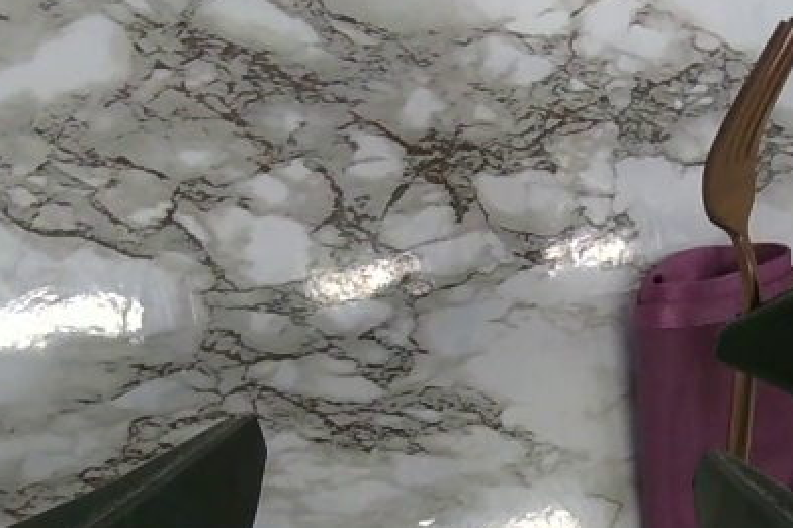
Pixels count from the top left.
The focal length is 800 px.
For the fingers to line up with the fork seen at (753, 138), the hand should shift 8 cm to the right.
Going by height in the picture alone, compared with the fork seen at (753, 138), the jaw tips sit lower.
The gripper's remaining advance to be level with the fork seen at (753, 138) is 12 cm.
